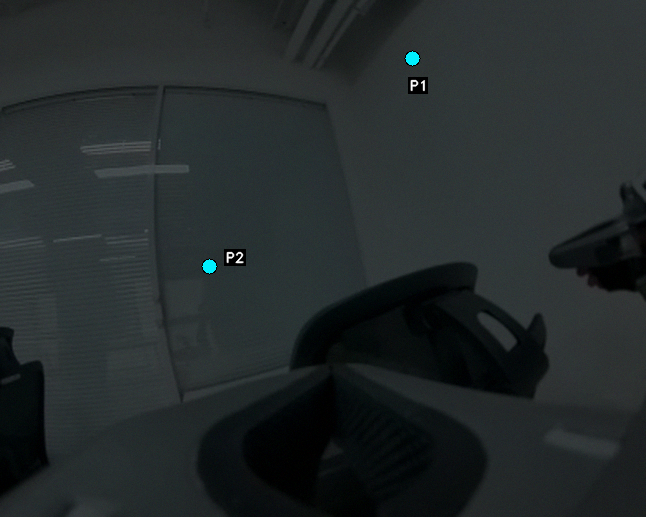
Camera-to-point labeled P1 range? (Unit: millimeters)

approx. 1116mm

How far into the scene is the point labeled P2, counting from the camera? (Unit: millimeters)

approx. 1030mm

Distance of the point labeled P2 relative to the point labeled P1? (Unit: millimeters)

approx. 1630mm

